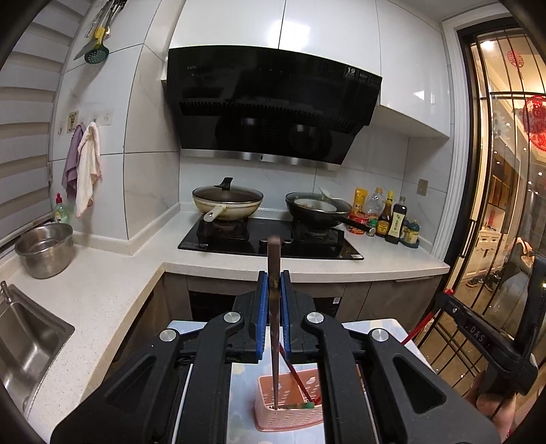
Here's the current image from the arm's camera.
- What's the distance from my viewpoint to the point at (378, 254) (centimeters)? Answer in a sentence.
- The camera sees the point at (378, 254) at a depth of 89.9 centimeters.
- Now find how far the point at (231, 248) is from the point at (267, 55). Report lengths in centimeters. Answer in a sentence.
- The direct distance between the point at (267, 55) and the point at (231, 248) works out to 76.7 centimeters.
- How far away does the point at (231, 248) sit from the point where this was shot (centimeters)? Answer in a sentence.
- The range from the camera to the point at (231, 248) is 80.4 centimeters.
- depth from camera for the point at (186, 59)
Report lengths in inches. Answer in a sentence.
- Looking through the camera, the point at (186, 59) is about 23.2 inches away.
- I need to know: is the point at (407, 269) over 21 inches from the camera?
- yes
